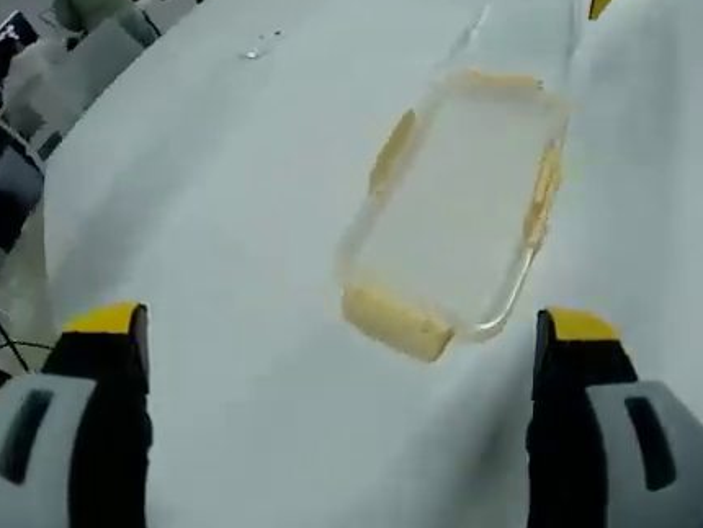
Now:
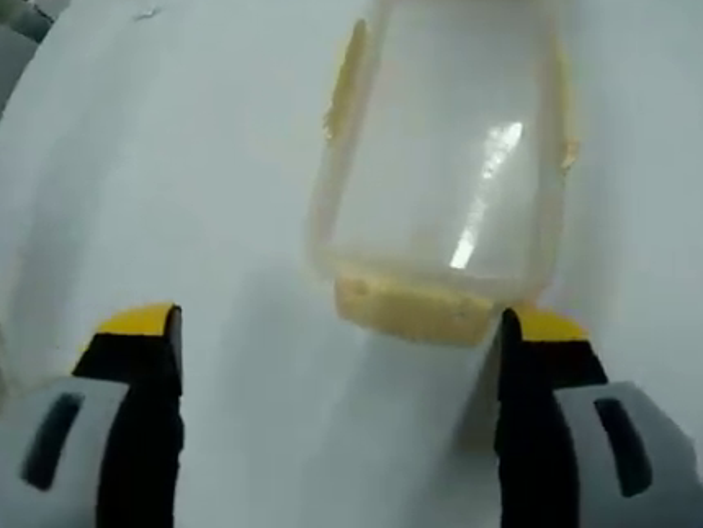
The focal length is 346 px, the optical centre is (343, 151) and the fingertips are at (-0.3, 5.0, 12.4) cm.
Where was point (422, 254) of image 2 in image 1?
[415, 283]
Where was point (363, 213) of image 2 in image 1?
[379, 248]
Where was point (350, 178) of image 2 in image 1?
[376, 223]
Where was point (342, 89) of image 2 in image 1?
[385, 157]
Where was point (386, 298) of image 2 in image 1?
[377, 307]
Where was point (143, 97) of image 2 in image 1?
[233, 125]
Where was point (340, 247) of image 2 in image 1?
[356, 271]
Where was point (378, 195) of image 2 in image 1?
[393, 238]
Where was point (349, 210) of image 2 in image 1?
[370, 244]
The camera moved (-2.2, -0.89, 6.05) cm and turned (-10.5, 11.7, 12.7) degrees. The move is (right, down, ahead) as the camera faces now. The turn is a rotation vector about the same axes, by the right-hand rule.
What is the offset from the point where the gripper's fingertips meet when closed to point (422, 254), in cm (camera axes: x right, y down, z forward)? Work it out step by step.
Match in image 1: (415, 283)
Lens distortion: small
With the camera's turn undone = (415, 283) rotated by (10.5, -11.7, -12.7) degrees = (360, 202)
Shift in x = 360 − 422 = -62 px
Pixels from centre = 360 − 343 = 17 px
Depth = (focal length × move right − pixels from centre × move ahead) ÷ shift = (346 × (-2.2) − 17 × 6.05) ÷ (-62) = (-761.2 − 102.85) ÷ (-62) = -864.05 ÷ (-62) = 13.9 cm
Right of the camera ≈ 3.3 cm
Down from the camera ≈ 4.3 cm
Offset = (right, down, depth) − fingertips = (3.3, 4.3, 13.9) − (-0.3, 5.0, 12.4) = (3.6, -0.7, 1.5) cm
If I closed now, would that point be between the fingertips? maybe
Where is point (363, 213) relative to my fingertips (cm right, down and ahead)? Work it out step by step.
Match in image 1: (379, 248)
Lens distortion: small
With the camera's turn undone = (379, 248) rotated by (10.5, -11.7, -12.7) degrees = (321, 180)
Shift in x = 321 − 363 = -42 px
Pixels from centre = 321 − 343 = -22 px
Depth = (focal length × move right − pixels from centre × move ahead) ÷ shift = (346 × (-2.2) − (-22) × 6.05) ÷ (-42) = (-761.2 − (-133.1)) ÷ (-42) = -628.1 ÷ (-42) = 15.0 cm
Right of the camera = (x − centre x) × depth ÷ focal length = (363 − 343) × 15.0 ÷ 346 = 0.9 cm
Down from the camera = (y − centre y) × depth ÷ focal length = (213 − 151) × 15.0 ÷ 346 = 2.7 cm
Offset = (right, down, depth) − fingertips = (0.9, 2.7, 15.0) − (-0.3, 5.0, 12.4) = (1.2, -2.3, 2.6) cm
If I closed now, would that point be between the fingertips? no
